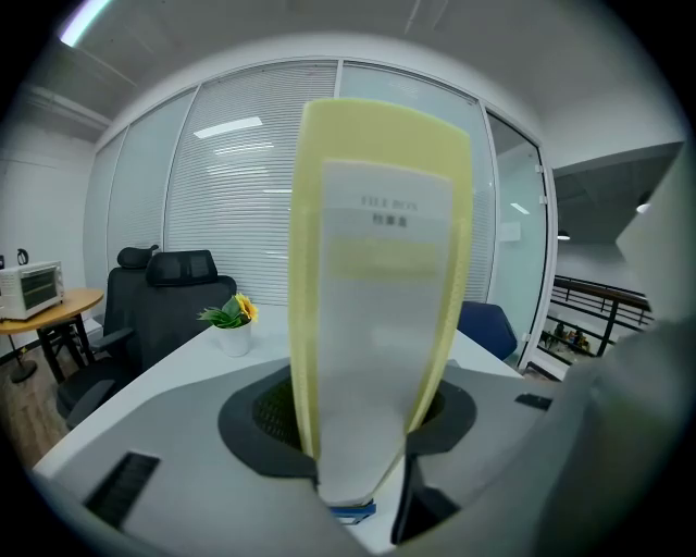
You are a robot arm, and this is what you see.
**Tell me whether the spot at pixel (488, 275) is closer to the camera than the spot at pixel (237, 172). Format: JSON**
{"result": false}

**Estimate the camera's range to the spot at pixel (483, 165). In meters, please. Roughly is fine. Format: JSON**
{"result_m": 0.78}

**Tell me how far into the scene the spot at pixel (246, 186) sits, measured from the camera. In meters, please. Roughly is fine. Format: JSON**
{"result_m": 0.71}

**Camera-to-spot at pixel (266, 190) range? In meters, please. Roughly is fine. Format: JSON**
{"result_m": 0.72}

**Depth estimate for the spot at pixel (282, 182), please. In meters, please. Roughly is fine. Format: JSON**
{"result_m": 0.72}

